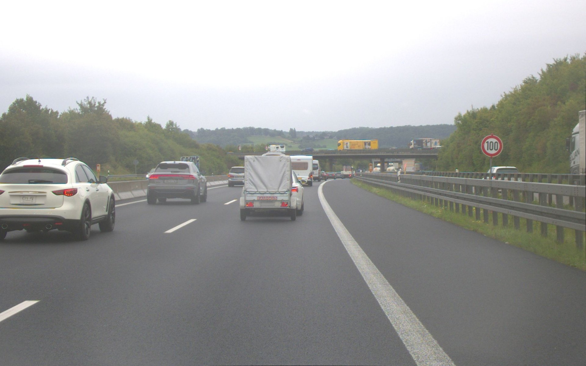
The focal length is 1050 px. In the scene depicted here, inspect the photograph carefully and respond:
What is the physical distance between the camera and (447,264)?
16164mm

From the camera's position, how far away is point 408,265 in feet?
52.2

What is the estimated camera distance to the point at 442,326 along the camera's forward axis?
9.89 metres

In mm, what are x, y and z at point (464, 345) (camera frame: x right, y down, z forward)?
(1481, 1406, 8910)

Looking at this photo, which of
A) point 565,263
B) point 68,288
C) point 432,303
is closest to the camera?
point 432,303

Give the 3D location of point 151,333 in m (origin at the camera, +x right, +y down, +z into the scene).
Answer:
(-1.27, 1.39, 9.52)

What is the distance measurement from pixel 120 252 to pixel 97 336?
8674 millimetres

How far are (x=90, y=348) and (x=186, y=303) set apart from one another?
2854mm

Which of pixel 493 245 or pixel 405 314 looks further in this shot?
pixel 493 245

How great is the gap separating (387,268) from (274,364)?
7.73 m

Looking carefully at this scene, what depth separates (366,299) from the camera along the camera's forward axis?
11.8 m

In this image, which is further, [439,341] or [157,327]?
[157,327]

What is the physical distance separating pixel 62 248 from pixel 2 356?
11.4m

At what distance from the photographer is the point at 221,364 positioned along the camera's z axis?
8.01 meters

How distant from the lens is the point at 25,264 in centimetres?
1563

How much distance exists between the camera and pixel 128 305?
11.3 m

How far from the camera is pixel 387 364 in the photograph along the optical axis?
316 inches

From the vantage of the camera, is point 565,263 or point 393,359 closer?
point 393,359

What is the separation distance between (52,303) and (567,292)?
6.09 meters

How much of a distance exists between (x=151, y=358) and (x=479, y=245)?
12.8 meters

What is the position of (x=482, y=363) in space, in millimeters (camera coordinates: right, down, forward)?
(1491, 1418, 8120)

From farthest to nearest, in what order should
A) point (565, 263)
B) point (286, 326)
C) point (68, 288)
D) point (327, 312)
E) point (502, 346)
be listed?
point (565, 263)
point (68, 288)
point (327, 312)
point (286, 326)
point (502, 346)

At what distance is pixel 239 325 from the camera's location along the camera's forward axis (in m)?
9.87
